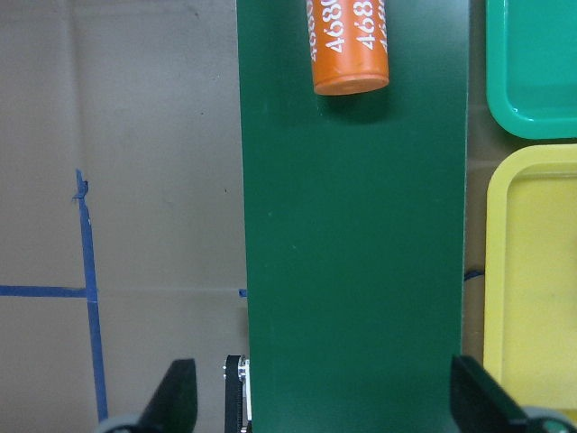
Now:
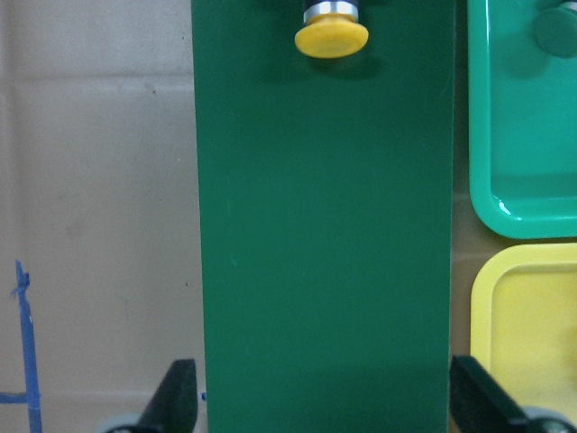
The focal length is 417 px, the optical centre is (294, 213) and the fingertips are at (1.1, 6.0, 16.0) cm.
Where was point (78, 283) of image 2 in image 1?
[130, 189]
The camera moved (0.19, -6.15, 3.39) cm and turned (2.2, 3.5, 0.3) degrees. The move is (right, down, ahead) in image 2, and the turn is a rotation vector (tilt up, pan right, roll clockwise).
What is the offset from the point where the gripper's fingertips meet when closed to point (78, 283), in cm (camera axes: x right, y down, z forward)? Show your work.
Match in image 1: (130, 189)
Lens distortion: small
Without the rotation = (130, 189) rotated by (-2.2, -3.5, -0.3) degrees = (100, 206)
Disparity in y = 206 - 283 = -77 px
Pixels from centre = 206 - 213 = -7 px
Depth = (focal length × move down - pixels from centre × move ahead) / disparity = (417 × (-6.15) - (-7) × 3.39) / (-77) = (-2564.55 - (-23.73)) / (-77) = -2540.82 / (-77) = 33.0 cm
Right of the camera = (x - centre x) × depth / focal length = (78 - 294) × 33.0 / 417 = -17.1 cm
Down from the camera = (y - centre y) × depth / focal length = (283 - 213) × 33.0 / 417 = 5.5 cm
From the fingertips = (right, down, depth) - fingertips = (-17.1, 5.5, 33.0) - (1.1, 6.0, 16.0) = (-18.2, -0.5, 17.0) cm
Between the fingers? no
